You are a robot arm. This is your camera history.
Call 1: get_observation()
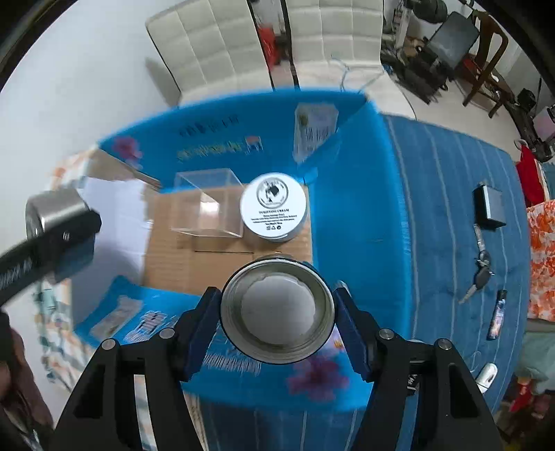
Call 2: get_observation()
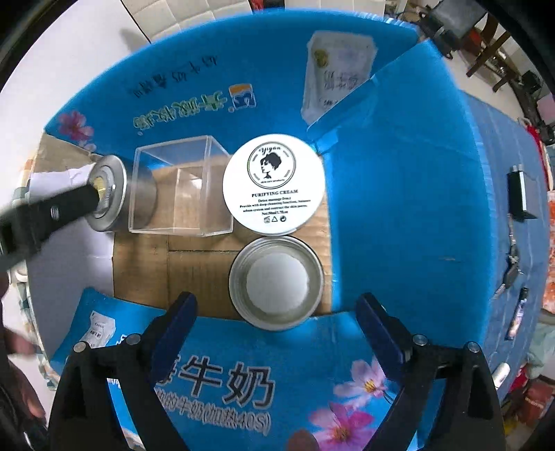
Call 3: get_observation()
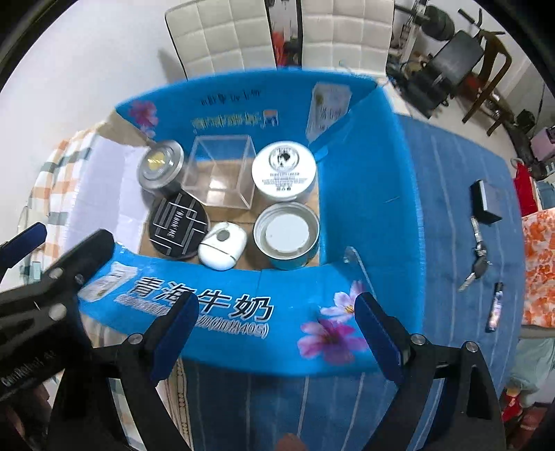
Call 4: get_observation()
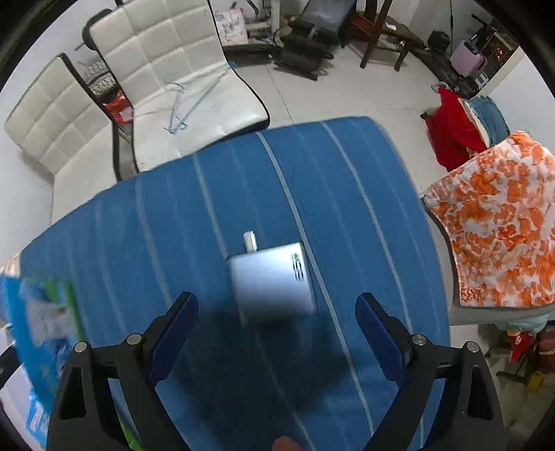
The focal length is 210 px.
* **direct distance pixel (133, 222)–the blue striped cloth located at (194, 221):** 3 in.
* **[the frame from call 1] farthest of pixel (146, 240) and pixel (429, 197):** Pixel (146, 240).
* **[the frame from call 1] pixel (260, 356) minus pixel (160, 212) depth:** -6 in.
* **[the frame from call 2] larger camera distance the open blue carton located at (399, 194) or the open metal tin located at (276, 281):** The open metal tin.
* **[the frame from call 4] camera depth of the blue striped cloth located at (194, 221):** 7 in.
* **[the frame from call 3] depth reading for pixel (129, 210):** 9 in.
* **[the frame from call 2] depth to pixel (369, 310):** 4 in.
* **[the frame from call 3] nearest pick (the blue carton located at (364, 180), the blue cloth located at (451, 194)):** The blue carton.
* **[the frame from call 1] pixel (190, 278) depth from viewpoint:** 10 in.
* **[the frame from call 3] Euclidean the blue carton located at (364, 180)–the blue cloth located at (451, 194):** 7 in.
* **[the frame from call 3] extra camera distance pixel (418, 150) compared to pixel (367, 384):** 2 in.
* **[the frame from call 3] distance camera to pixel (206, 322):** 6 in.
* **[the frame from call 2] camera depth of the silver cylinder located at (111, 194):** 5 in.
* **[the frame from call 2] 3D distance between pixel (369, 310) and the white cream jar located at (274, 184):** 3 in.
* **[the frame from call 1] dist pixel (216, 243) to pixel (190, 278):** 2 in.
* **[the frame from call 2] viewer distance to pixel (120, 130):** 5 in.
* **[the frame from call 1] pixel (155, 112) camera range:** 31 in.
